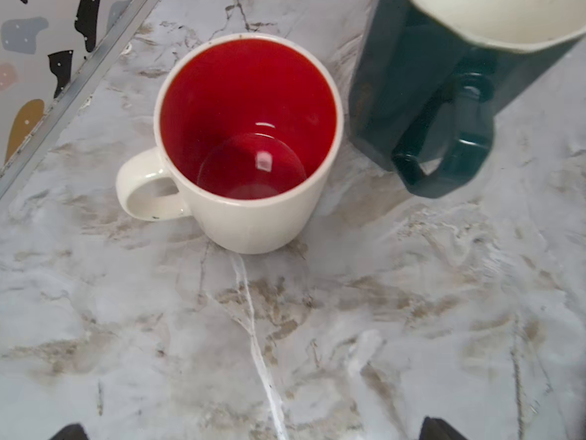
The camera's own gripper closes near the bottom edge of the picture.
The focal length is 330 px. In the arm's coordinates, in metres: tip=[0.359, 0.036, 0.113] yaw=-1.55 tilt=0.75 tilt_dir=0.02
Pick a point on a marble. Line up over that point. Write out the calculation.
Marble: at (177, 352)
Spot straight below the gripper: (257, 395)
Offset right in the image ≈ -0.049 m
Offset up in the image ≈ 0.022 m
Image right, in the arm's axes = (cos(yaw), sin(yaw)) = (cos(-1.55), sin(-1.55)) = (0.021, -1.000)
Image up, in the arm's axes = (-sin(yaw), cos(yaw)) = (1.000, 0.021)
Move = offset right * image right + offset up * image up = -0.049 * (0.021, -1.000) + 0.022 * (1.000, 0.021) = (0.021, 0.049) m
Goal = tip + move = (0.359, 0.036) + (0.021, 0.049) = (0.380, 0.085) m
Distance to move = sqrt(0.021^2 + 0.049^2) = 0.053 m
Lined up to begin with (within 0.02 m)? 0.053 >= 0.02, so no
